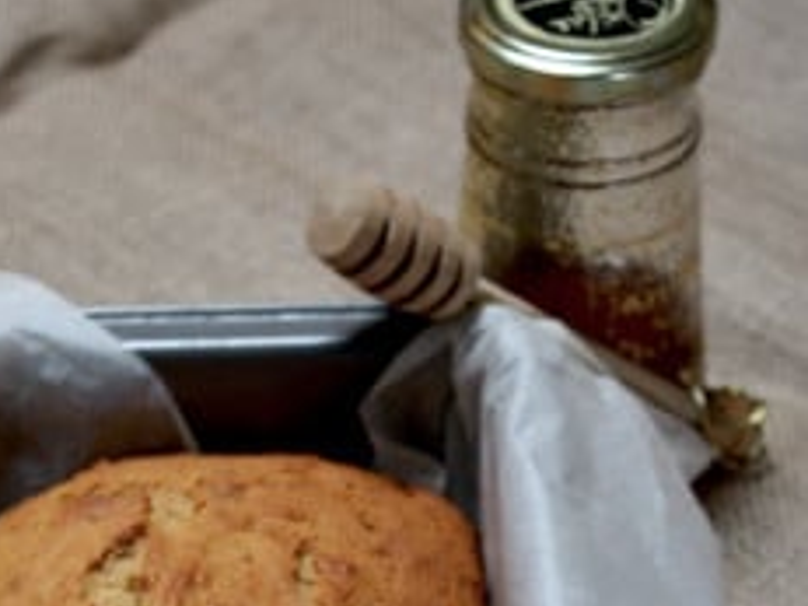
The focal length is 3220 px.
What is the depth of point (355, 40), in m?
1.055
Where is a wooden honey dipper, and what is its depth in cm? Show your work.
Position in the image: (456, 281)
Endpoints: (313, 204), (764, 443)
Size in the image = √((764 − 313)² + (443 − 204)²) = 510 px
Actual size ≈ 12.3 cm
Depth = focal length × actual size ÷ size in the image = 3220 × 12.3 ÷ 510 = 77.7 cm
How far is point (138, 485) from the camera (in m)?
0.783
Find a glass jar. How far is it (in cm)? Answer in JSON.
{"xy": [592, 141], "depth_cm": 80.6}
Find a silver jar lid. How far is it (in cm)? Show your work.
Position in the image: (589, 22)
Endpoints: (459, 22), (715, 22)
Size in the image = 715 − 459 = 256 px
Actual size ≈ 6.4 cm
Depth = focal length × actual size ÷ size in the image = 3220 × 6.4 ÷ 256 = 80.5 cm
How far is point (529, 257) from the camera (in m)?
0.838
